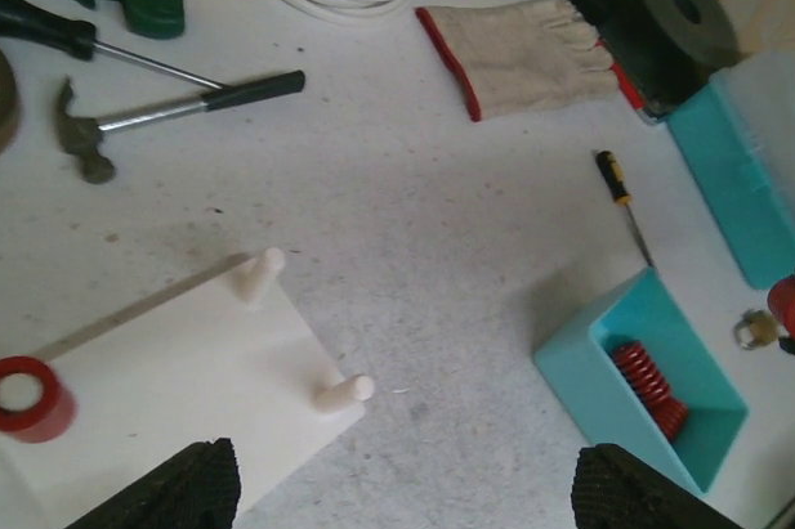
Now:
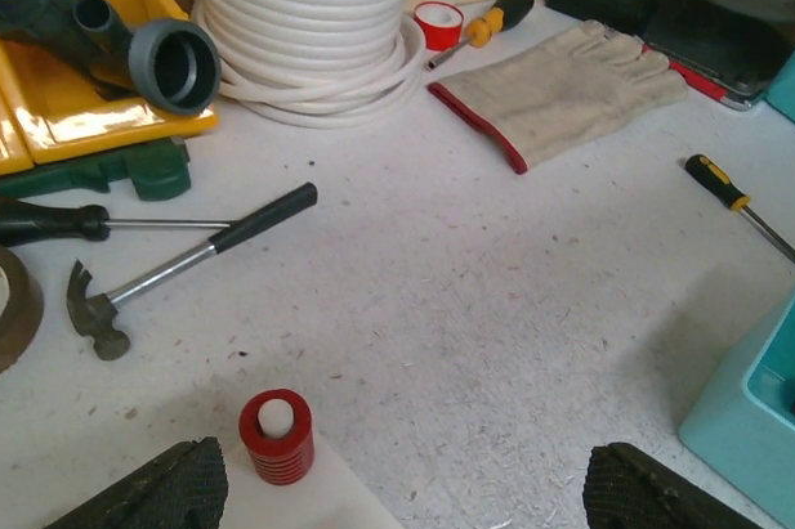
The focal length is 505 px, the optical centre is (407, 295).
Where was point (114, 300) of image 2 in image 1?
[103, 127]
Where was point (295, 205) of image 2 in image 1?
[284, 87]
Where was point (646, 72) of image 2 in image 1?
[592, 66]
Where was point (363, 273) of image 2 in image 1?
[331, 169]
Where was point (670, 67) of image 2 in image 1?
[612, 68]
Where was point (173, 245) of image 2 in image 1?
[162, 89]
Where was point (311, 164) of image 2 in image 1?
[299, 50]
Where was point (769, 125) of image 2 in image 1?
[663, 143]
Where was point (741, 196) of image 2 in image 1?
[626, 195]
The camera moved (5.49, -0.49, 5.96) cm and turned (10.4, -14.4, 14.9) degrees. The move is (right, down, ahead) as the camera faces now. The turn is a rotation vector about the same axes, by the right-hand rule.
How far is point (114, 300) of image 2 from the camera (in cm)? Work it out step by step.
In image 1: (103, 127)
Lens distortion: small
Without the rotation = (103, 127) rotated by (-10.4, 14.4, -14.9) degrees = (244, 292)
Disparity in x = 244 − 114 = 130 px
Pixels from centre = 244 − 407 = -163 px
Depth = (focal length × move right − pixels from centre × move ahead) ÷ disparity = (505 × 5.49 − (-163) × 5.96) ÷ 130 = (2772.45 − (-971.48)) ÷ 130 = 3743.93 ÷ 130 = 28.8 cm
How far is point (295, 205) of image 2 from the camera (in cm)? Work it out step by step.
In image 1: (284, 87)
Lens distortion: small
Without the rotation = (284, 87) rotated by (-10.4, 14.4, -14.9) degrees = (382, 212)
Disparity in x = 382 − 295 = 87 px
Pixels from centre = 382 − 407 = -25 px
Depth = (focal length × move right − pixels from centre × move ahead) ÷ disparity = (505 × 5.49 − (-25) × 5.96) ÷ 87 = (2772.45 − (-149)) ÷ 87 = 2921.45 ÷ 87 = 33.6 cm
